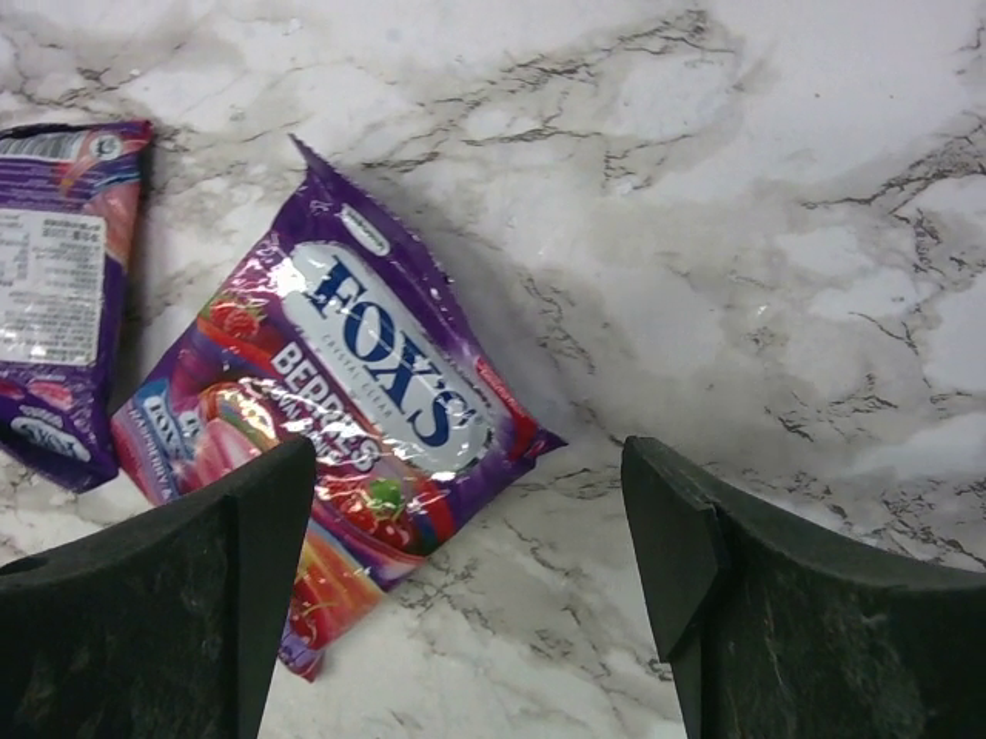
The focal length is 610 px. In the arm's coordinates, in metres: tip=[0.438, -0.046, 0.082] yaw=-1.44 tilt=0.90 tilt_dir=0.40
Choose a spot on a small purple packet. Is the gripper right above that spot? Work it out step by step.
Small purple packet: pixel (70, 177)
Where the gripper would land: (517, 425)
Offset right in the picture ≈ -0.180 m
Offset up in the picture ≈ 0.094 m
Picture right, in the arm's axes = (cos(yaw), sin(yaw)) = (cos(-1.44), sin(-1.44)) = (0.130, -0.991)
Picture up, in the arm's axes = (-sin(yaw), cos(yaw)) = (0.991, 0.130)
Move = offset right * picture right + offset up * picture up = -0.180 * (0.130, -0.991) + 0.094 * (0.991, 0.130) = (0.070, 0.191) m
New position = tip + move = (0.438, -0.046) + (0.070, 0.191) = (0.508, 0.145) m
Length of the move = sqrt(0.070^2 + 0.191^2) = 0.203 m
Lined up (within 0.02 m)? 0.203 >= 0.02, so no
